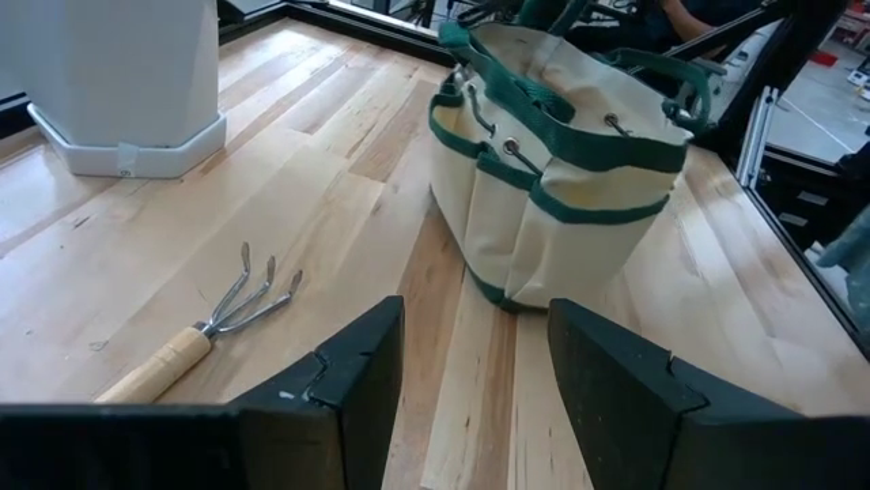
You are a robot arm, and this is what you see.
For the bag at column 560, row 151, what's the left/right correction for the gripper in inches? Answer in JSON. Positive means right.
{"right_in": 2.1}
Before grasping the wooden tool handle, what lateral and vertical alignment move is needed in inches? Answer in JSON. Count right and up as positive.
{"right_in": -5.8, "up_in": -2.9}
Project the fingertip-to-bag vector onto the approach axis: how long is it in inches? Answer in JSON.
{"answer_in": 5.3}
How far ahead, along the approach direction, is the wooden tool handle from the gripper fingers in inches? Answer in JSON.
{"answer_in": 3.0}
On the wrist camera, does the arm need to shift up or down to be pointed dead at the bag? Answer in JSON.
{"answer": "up"}
